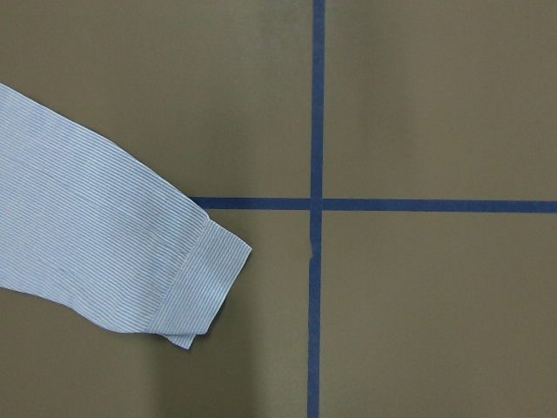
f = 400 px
In the actual world, the surface at [83, 71] is how far from the surface at [419, 303]? Round it.
34 cm
Let me know the depth of the surface at [419, 303]. Round it.
33 cm
Let me know the depth of the surface at [218, 111]. Round it.
33 cm
is the surface at [361, 386] closer than 18 cm to the camera
no
camera to the surface at [370, 225] distance pls
Round it.
33 cm
The surface at [173, 284] and the surface at [218, 111]: distance? Round it.
15 cm
